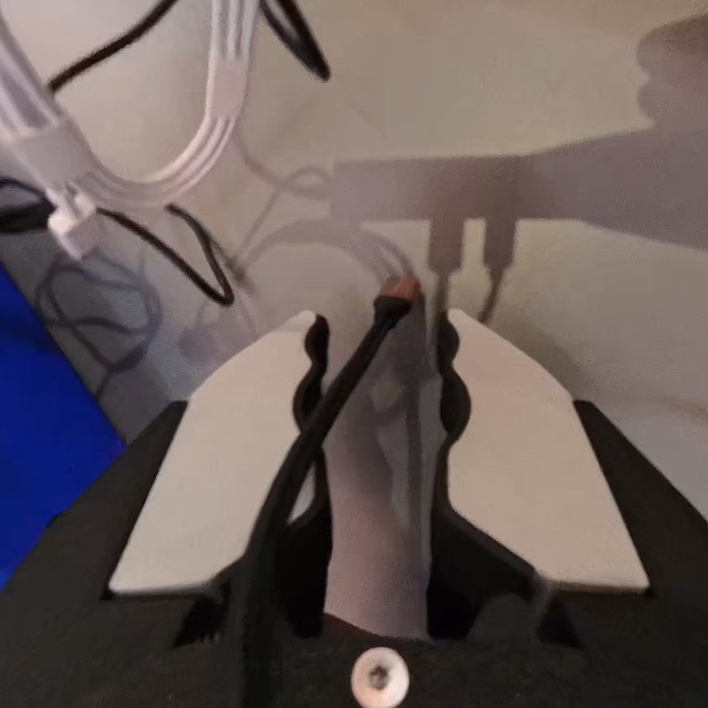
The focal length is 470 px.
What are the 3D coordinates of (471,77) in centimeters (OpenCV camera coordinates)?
(4.4, -10.0, 16.7)

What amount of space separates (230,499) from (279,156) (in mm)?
155

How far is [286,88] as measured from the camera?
0.19m

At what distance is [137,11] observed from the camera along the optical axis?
22.5 centimetres

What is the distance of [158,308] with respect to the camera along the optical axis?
0.20 metres

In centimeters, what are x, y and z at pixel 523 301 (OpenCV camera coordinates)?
(5.7, -1.7, 15.2)

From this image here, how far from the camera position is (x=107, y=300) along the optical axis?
0.21 meters

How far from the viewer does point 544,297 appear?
0.492ft

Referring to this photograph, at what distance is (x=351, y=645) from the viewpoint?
5.2 cm

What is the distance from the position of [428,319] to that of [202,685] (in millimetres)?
129

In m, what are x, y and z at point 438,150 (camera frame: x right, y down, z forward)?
(0.032, -0.074, 0.168)

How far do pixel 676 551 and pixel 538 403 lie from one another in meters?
0.03

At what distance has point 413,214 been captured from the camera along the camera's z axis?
6.65 inches

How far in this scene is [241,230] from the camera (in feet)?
0.63

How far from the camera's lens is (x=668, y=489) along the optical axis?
0.07 meters
